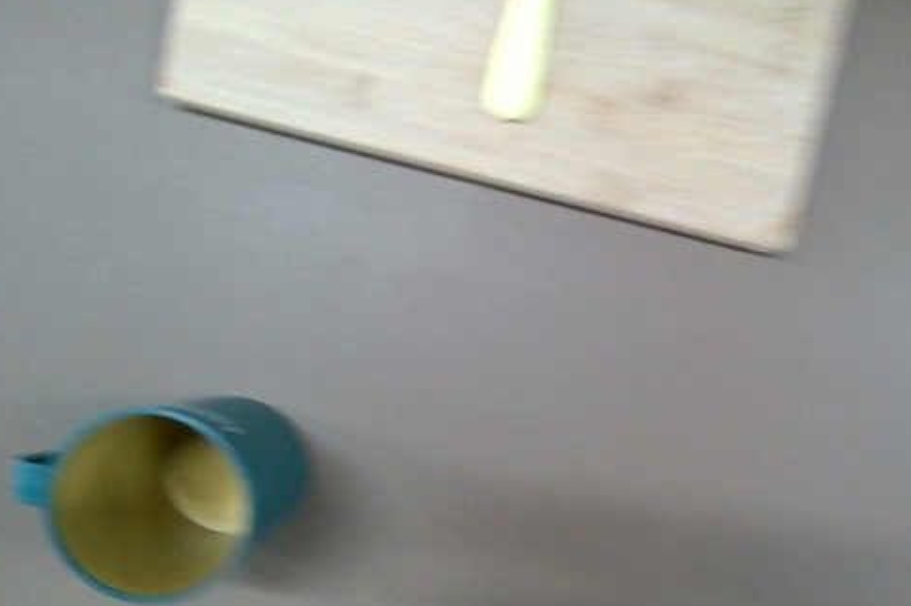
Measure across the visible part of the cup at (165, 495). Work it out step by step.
True size ≈ 12.3 cm
Edges: (57, 549), (296, 432)
Apparent size = √((296 - 57)² + (549 - 432)²) = 266 px
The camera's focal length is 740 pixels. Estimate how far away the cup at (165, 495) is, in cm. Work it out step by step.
Depth = focal length · true size / apparent size = 740 · 12.3 / 266 = 34.2 cm
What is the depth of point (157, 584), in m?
0.32
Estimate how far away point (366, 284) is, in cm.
39.9
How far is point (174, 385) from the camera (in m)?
0.40
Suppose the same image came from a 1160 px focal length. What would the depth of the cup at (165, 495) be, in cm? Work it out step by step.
Depth = focal length · true size / apparent size = 1160 · 12.3 / 266 = 53.6 cm
